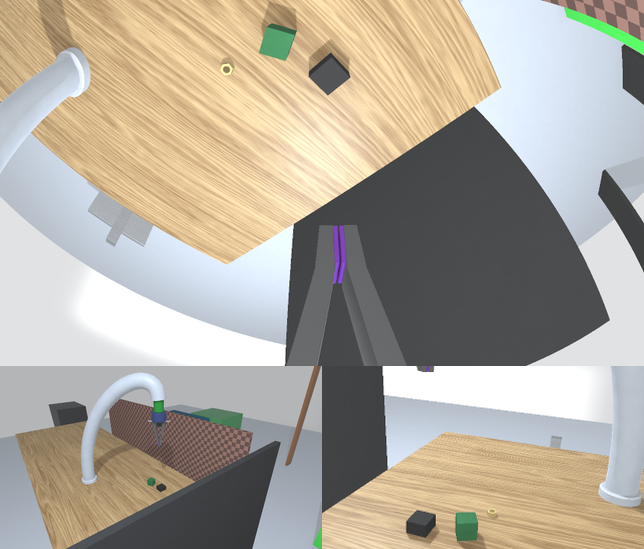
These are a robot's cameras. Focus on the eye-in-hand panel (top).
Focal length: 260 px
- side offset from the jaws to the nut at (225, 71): 13 centimeters to the left
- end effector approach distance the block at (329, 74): 24 centimeters
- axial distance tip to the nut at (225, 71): 26 centimeters
